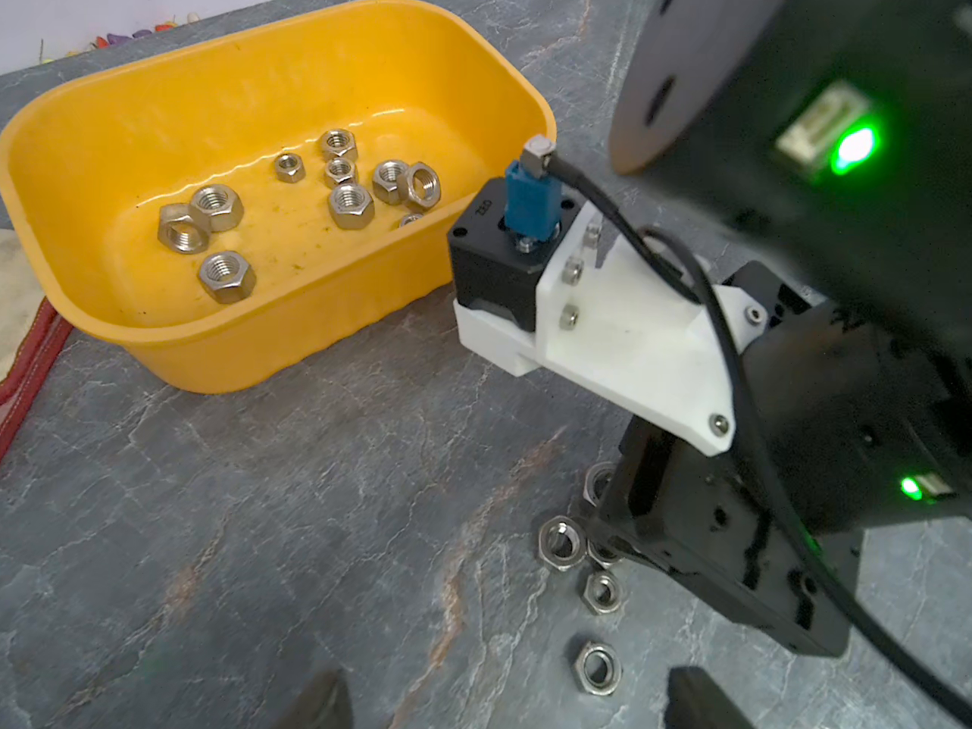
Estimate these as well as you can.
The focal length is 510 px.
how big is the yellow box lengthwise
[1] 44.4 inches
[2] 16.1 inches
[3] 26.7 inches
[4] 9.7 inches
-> 4
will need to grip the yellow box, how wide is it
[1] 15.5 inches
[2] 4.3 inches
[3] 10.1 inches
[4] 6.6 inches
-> 4
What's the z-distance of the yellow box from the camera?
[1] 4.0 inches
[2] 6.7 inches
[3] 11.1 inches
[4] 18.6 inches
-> 3
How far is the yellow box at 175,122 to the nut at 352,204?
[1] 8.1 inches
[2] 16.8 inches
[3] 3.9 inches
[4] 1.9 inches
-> 3
